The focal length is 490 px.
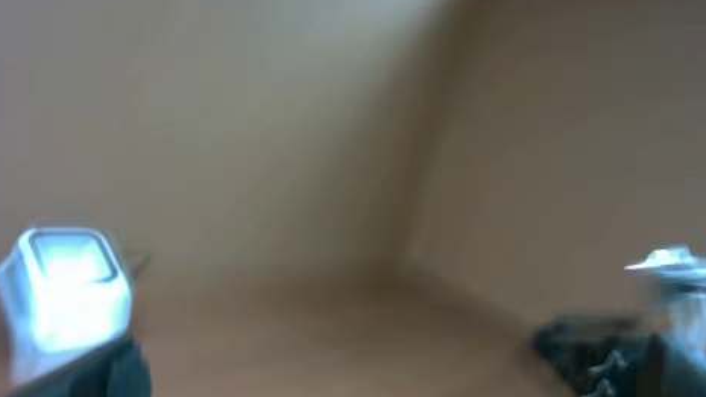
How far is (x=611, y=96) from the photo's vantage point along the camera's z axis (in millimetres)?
794

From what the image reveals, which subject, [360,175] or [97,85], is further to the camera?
[360,175]

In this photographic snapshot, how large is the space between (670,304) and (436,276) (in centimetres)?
73.0

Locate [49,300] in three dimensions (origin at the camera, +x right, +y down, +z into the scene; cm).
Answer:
(-30.5, 10.2, 52.4)

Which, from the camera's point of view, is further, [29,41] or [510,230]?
[510,230]

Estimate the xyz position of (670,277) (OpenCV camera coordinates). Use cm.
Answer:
(23.3, 5.8, 34.4)

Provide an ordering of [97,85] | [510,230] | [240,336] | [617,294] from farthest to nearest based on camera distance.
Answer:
1. [510,230]
2. [617,294]
3. [240,336]
4. [97,85]

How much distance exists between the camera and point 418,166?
110.9cm

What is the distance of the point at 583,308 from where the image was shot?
857 mm

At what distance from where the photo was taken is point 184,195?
2.428 feet

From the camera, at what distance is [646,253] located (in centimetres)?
77.6

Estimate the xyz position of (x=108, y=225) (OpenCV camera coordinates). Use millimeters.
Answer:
(-320, 36, 676)

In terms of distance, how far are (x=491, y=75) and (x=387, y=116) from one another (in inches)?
8.67

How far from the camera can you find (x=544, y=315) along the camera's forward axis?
90.2 cm

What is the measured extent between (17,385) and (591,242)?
0.821 m

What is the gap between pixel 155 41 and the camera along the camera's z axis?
0.645m

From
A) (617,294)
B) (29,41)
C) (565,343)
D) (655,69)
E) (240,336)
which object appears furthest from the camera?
(617,294)

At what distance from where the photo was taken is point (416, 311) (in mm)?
952

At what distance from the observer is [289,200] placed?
0.883 metres

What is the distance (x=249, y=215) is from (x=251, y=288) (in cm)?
12.9

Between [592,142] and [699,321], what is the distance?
0.556m

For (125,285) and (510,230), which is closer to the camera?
(125,285)

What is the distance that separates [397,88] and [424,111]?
4.10 inches
